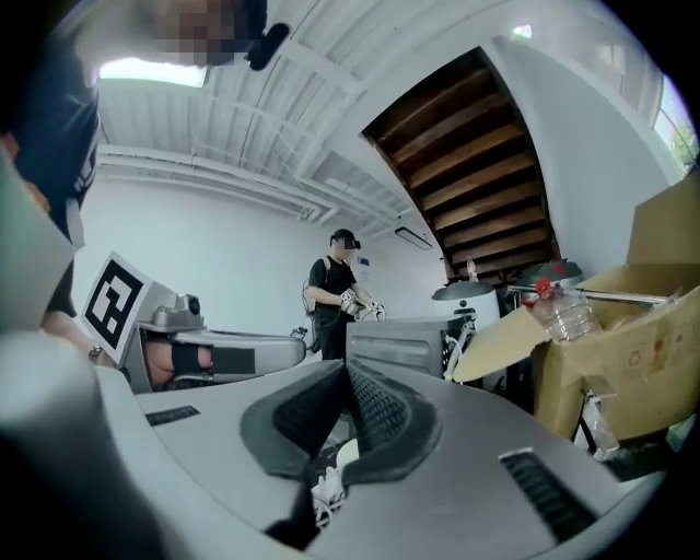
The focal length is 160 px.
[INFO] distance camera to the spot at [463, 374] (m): 0.32
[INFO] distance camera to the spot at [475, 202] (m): 1.36
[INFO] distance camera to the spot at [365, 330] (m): 0.75
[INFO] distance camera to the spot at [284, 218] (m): 2.07
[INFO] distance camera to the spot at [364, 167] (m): 1.55
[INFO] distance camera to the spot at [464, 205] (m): 1.45
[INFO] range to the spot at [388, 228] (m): 2.75
